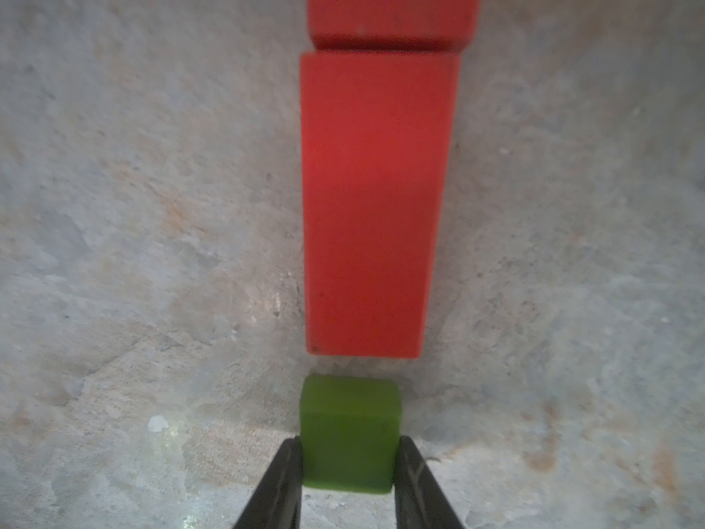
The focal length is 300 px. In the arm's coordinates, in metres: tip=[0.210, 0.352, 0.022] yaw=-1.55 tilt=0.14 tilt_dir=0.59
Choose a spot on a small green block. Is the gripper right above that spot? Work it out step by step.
Small green block: pixel (350, 430)
Spot straight below the gripper: (348, 447)
Gap right in the picture ≈ 0.000 m
Gap up in the picture ≈ 0.011 m
Picture right, in the arm's axes = (cos(yaw), sin(yaw)) = (cos(-1.55), sin(-1.55)) = (0.021, -1.000)
Picture up, in the arm's axes = (-sin(yaw), cos(yaw)) = (1.000, 0.021)
Move = gap right * picture right + gap up * picture up = 0.000 * (0.021, -1.000) + 0.011 * (1.000, 0.021) = (0.011, 0.000) m
Target = tip + move = (0.210, 0.352) + (0.011, 0.000) = (0.221, 0.352) m
Distance to move = sqrt(0.011^2 + 0.000^2) = 0.011 m
Lined up (within 0.02 m)? 0.011 < 0.02, so yes
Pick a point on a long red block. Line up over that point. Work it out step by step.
Long red block: pixel (375, 201)
Spot straight below the gripper: (348, 447)
Gap right in the picture ≈ 0.006 m
Gap up in the picture ≈ 0.073 m
Picture right, in the arm's axes = (cos(yaw), sin(yaw)) = (cos(-1.55), sin(-1.55)) = (0.021, -1.000)
Picture up, in the arm's axes = (-sin(yaw), cos(yaw)) = (1.000, 0.021)
Move = gap right * picture right + gap up * picture up = 0.006 * (0.021, -1.000) + 0.073 * (1.000, 0.021) = (0.073, -0.004) m
Target = tip + move = (0.210, 0.352) + (0.073, -0.004) = (0.283, 0.348) m
Distance to move = sqrt(0.073^2 + (-0.004)^2) = 0.073 m
Lined up already (within 0.02 m)? 0.073 >= 0.02, so no
